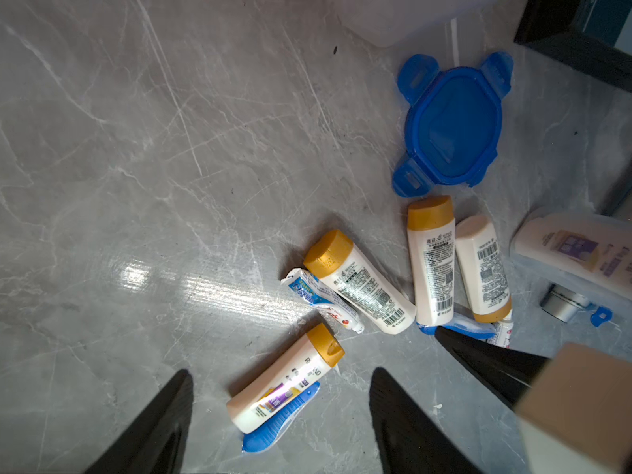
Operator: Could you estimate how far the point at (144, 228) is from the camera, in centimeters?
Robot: Estimated at 18.3 centimeters.
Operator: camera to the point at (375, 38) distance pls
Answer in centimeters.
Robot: It's roughly 19.8 centimeters from the lens.
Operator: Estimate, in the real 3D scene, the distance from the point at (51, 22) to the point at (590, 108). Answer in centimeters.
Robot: Around 44.3 centimeters.
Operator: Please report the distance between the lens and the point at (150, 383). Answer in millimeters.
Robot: Maybe 224 millimeters.
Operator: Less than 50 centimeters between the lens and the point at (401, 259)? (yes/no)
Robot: Yes
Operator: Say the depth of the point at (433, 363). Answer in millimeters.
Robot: Its depth is about 344 millimeters.
